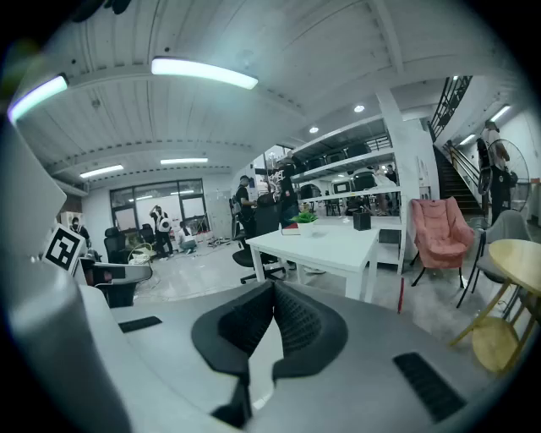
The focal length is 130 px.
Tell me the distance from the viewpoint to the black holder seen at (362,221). 0.74m
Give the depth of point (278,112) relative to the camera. 2.30m
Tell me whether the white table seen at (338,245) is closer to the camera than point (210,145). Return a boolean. true
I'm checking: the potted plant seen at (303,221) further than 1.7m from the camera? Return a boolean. false
